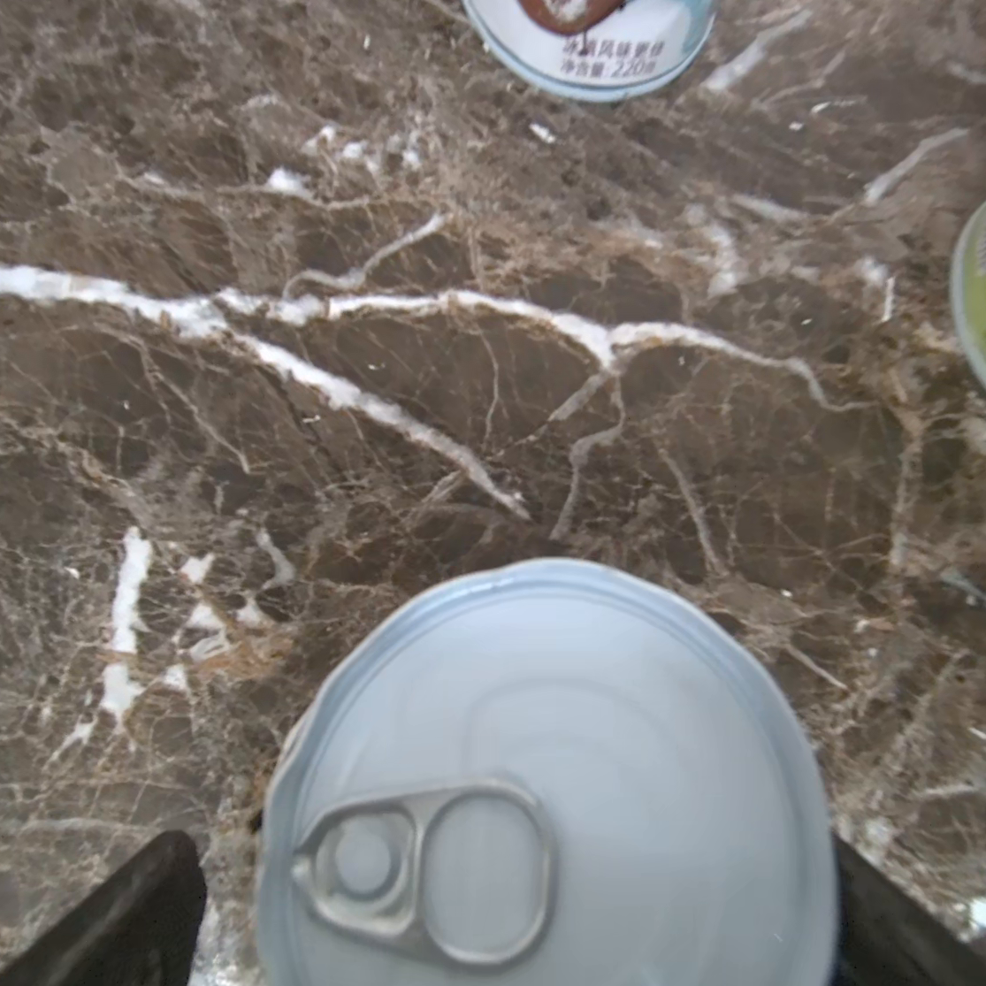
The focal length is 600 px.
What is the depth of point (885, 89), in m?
0.173
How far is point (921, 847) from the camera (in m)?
0.141
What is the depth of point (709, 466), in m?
0.151
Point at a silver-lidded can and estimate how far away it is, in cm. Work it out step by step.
Location: (549, 864)
Edge pixels: (265, 810), (826, 810)
Apparent span = 826 - 265 = 561 px
True span ≈ 7.3 cm
Depth = focal length · true span / apparent span = 600 · 7.3 / 561 = 7.8 cm
